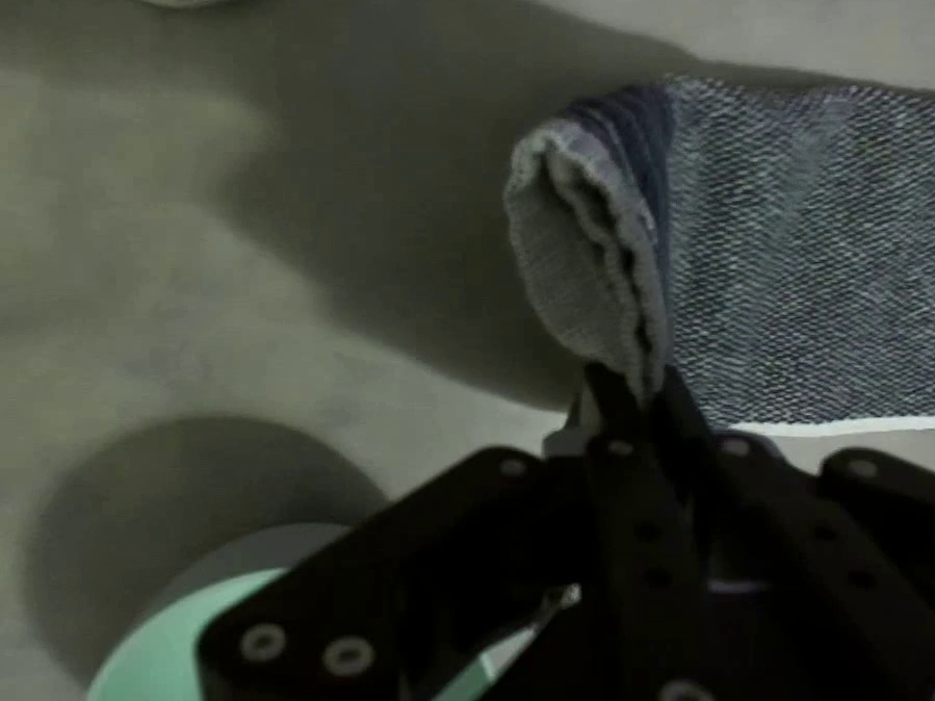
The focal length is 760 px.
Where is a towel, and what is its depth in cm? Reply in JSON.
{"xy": [876, 252], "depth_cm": 31.7}
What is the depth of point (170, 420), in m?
0.312
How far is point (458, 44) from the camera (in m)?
0.284
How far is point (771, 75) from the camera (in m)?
0.305
